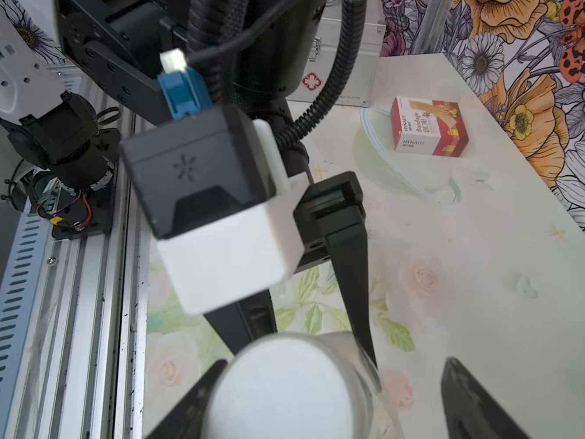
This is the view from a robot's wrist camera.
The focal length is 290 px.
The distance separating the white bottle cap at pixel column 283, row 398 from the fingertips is 2.8 centimeters.
